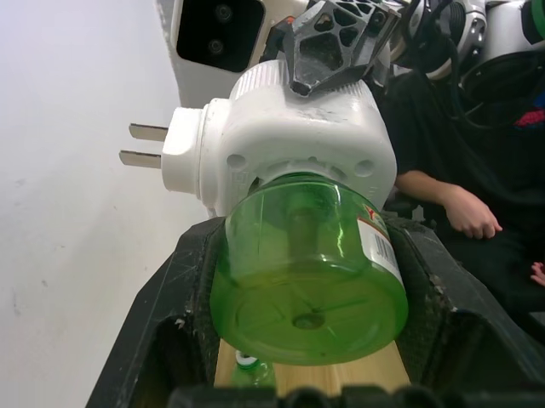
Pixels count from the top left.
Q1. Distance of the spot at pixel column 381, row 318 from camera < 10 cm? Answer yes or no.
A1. yes

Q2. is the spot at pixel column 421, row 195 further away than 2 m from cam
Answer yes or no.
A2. no

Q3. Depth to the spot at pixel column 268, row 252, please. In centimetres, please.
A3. 6.8 cm

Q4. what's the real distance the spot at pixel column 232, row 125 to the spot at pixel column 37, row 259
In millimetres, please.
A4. 229 mm

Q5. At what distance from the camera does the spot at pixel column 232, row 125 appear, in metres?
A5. 0.092 m

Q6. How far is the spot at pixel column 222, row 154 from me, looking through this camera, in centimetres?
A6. 9.2 cm

